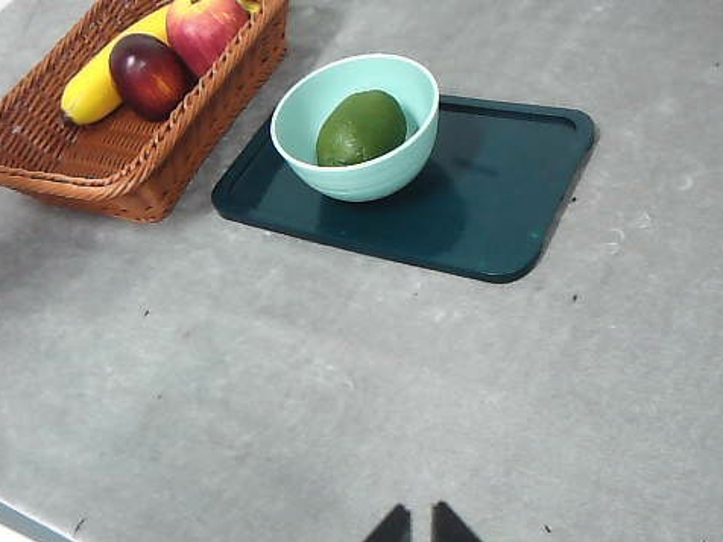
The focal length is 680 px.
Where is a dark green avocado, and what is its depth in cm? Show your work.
Pixel: (359, 129)
Edge pixels: (318, 141), (403, 113)
Apparent size = √((403 - 318)² + (141 - 113)²) = 89 px
Physical size ≈ 6.2 cm
Distance from the camera = focal length · physical size / apparent size = 680 · 6.2 / 89 = 47.4 cm
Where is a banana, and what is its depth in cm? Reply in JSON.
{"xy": [104, 84], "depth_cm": 58.1}
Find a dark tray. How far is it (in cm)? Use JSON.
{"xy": [497, 190], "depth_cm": 48.7}
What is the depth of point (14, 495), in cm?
42.9
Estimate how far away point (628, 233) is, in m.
0.45
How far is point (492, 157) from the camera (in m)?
0.51
